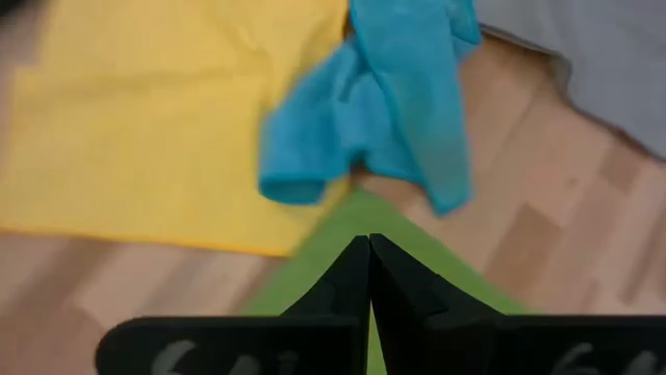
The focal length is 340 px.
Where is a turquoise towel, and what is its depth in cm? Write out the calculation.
Position in the image: (370, 113)
Opposite edges: (288, 96), (462, 107)
Span in pixels = sqrt((462 - 288)**2 + (107 - 96)**2) = 174 px
True span ~ 15.2 cm
Distance from the camera = focal length * true span / span in pixels = 340 * 15.2 / 174 = 29.7 cm
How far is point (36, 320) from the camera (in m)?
0.253
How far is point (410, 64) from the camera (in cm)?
29.9
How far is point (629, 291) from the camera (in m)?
0.312
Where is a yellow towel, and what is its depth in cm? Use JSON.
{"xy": [158, 79], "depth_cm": 31.1}
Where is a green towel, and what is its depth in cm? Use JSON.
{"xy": [364, 217], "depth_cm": 29.7}
